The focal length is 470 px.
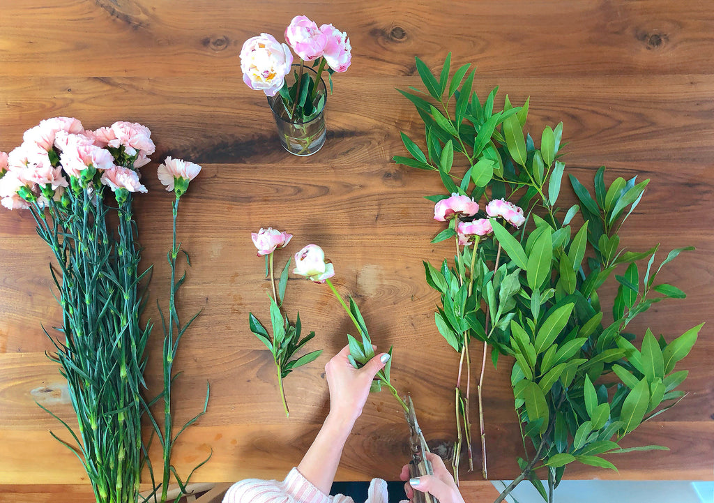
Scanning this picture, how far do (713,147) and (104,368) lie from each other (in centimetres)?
142

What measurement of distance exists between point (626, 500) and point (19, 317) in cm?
146

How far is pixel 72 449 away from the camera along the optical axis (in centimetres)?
101

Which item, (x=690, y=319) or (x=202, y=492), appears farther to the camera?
(x=202, y=492)

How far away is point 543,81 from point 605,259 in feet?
1.44

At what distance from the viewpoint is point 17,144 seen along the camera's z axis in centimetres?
109

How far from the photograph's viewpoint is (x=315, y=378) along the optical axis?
3.36 ft

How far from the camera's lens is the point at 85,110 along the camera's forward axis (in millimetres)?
1104

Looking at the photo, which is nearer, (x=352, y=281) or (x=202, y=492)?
(x=352, y=281)

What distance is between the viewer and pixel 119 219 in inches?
41.2

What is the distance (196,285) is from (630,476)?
1.03 meters

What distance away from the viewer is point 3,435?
1021 mm

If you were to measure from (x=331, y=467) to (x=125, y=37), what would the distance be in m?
1.08

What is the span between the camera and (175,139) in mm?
1092

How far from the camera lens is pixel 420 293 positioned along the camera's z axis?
1044 millimetres

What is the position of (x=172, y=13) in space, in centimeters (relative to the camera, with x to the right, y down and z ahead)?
(-44, -57, 112)

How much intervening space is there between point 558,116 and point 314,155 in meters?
0.57

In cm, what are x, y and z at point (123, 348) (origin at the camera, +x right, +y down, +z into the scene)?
(-48, 20, 97)

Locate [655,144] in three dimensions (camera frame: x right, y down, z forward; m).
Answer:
(0.69, -0.25, 1.08)

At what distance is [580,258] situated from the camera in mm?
952
